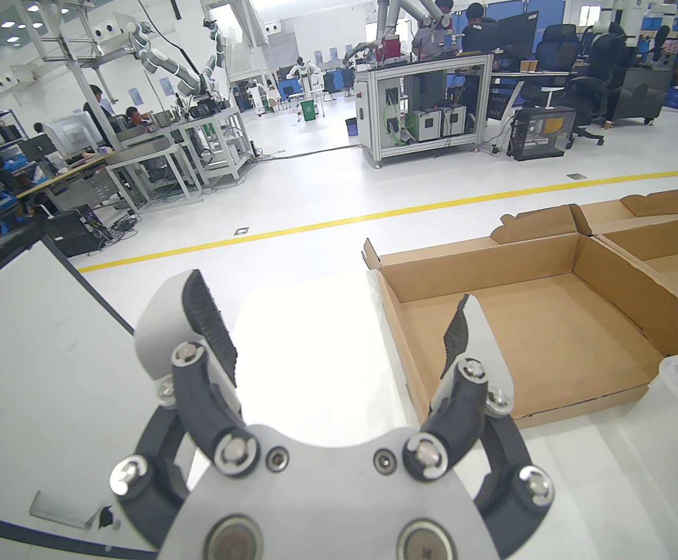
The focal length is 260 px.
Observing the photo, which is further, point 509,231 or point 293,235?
point 293,235

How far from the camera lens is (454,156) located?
2.778m

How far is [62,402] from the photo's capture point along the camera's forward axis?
0.360 m

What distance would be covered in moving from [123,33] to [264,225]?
3295 millimetres

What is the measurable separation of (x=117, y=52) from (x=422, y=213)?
4437 mm

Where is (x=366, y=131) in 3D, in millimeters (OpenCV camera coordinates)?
(417, -1793, 2951)

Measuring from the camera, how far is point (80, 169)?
2.887 m

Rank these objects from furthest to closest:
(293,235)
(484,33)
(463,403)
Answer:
(484,33) > (293,235) > (463,403)

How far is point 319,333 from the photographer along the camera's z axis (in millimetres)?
390

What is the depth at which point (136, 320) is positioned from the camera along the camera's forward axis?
5.366 ft

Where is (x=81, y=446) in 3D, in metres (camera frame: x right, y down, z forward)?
(-0.407, 0.266, 0.375)

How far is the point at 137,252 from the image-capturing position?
7.900ft

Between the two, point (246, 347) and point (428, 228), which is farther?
point (428, 228)

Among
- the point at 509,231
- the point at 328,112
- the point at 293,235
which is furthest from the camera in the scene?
the point at 328,112

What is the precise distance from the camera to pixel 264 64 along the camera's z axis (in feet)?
18.630

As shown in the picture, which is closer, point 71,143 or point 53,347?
point 53,347

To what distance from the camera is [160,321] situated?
8.2cm

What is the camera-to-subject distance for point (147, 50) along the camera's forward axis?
97.56 inches

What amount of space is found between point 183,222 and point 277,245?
1.448 m

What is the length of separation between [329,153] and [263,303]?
148.05 inches

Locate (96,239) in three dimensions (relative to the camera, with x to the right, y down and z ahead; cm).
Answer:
(-243.9, -45.3, 250.1)

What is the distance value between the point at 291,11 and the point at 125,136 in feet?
14.851

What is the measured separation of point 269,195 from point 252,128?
3.795 meters
